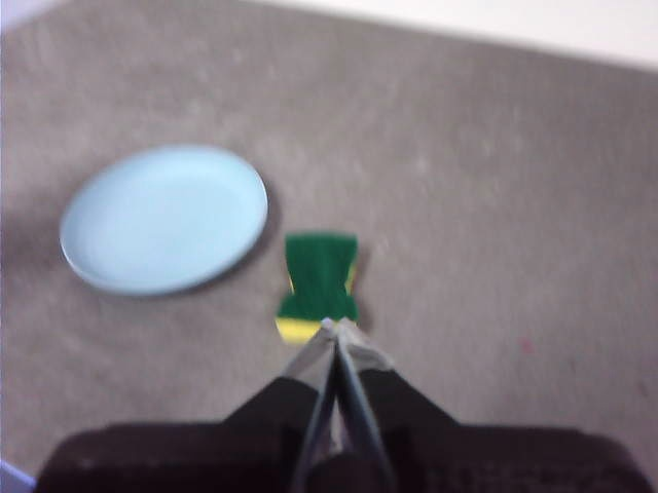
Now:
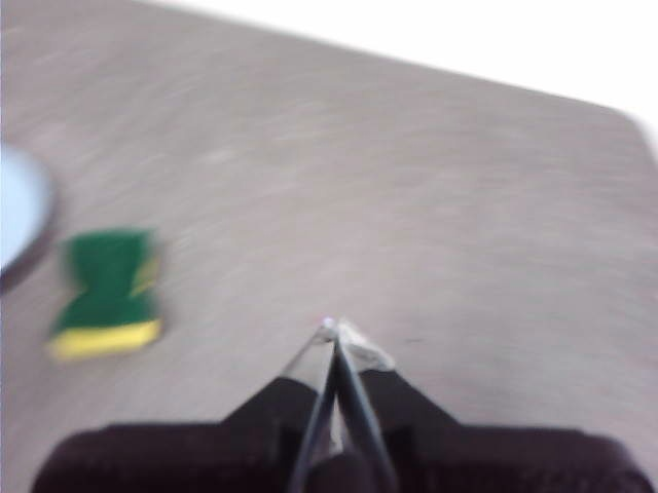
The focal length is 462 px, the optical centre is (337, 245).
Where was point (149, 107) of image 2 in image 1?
[353, 115]
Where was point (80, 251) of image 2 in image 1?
[292, 250]
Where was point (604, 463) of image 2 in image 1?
on the gripper
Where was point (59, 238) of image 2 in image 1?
[274, 237]
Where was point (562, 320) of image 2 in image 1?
out of view
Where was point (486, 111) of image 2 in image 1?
out of view
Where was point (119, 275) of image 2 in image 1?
[325, 276]
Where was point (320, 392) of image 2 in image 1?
on the gripper
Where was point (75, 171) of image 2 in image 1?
[290, 174]
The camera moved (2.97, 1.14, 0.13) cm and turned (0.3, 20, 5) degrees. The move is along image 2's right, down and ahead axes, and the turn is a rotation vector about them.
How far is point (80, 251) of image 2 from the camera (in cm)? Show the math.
In image 1: (292, 250)
Lens distortion: small
Corrected for the turn = (292, 250) rotated by (-0.3, -20, -5) degrees = (117, 265)
Disparity in x = 117 - 80 = 37 px
Pixels from centre = 117 - 337 = -220 px
Depth = (focal length * move right - pixels from centre * move ahead) / disparity = (462 * 2.97 - (-220) * 0.13) / 37 = (1372.14 - (-28.6)) / 37 = 1400.74 / 37 = 37.9 cm
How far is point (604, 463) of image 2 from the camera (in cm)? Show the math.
In image 1: it moves with the camera, so can't triangulate
Depth ≈ 5.3 cm
